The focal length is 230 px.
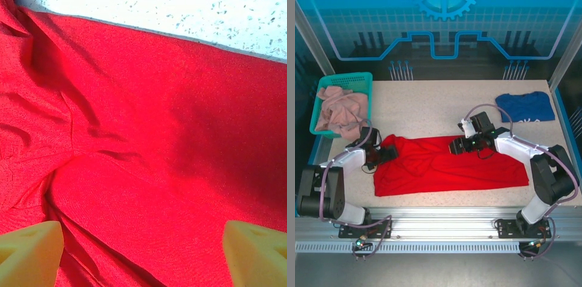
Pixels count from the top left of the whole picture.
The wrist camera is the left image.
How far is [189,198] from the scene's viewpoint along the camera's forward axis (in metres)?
0.155

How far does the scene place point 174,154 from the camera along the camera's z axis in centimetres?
16.2

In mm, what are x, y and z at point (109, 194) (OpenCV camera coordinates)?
(-27, 40, 183)

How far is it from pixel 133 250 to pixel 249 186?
0.305ft

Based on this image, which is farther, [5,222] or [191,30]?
[5,222]

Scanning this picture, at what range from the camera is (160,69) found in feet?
0.566

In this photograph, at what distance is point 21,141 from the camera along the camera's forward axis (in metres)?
0.209

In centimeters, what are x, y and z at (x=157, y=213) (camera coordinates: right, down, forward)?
(1.0, 4.9, 16.4)

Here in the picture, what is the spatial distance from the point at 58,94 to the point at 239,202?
0.543 feet

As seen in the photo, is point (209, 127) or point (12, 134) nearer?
point (209, 127)

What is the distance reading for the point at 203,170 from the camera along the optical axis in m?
0.153

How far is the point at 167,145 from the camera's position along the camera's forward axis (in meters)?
0.165

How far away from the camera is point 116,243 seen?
17.6cm

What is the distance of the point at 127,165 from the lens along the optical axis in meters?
0.176

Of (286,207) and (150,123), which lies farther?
(150,123)

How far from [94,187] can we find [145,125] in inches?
2.56
